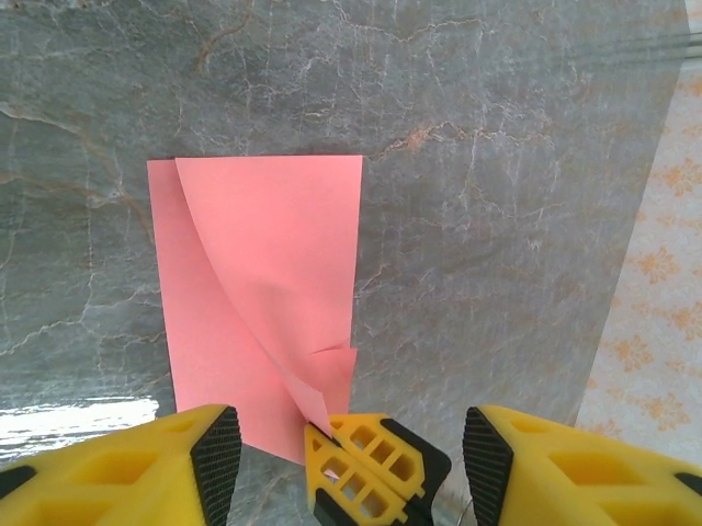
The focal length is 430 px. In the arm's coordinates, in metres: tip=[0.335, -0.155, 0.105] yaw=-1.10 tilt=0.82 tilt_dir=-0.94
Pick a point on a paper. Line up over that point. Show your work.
Paper: at (257, 232)
Spot straight below the gripper: (163, 304)
Error right in the picture ≈ 0.042 m
Error up in the picture ≈ 0.018 m
Picture right, in the arm's axes = (cos(yaw), sin(yaw)) = (cos(-1.10), sin(-1.10)) = (0.454, -0.891)
Picture up, in the arm's axes = (-sin(yaw), cos(yaw)) = (0.891, 0.454)
Move = error right · picture right + error up · picture up = 0.042 · (0.454, -0.891) + 0.018 · (0.891, 0.454) = (0.035, -0.029) m
Target = tip + move = (0.335, -0.155) + (0.035, -0.029) = (0.370, -0.184) m
Length of the move = √(0.035² + (-0.029)²) = 0.045 m
Lined up before the move (within 0.02 m)? 0.045 ≥ 0.02, so no
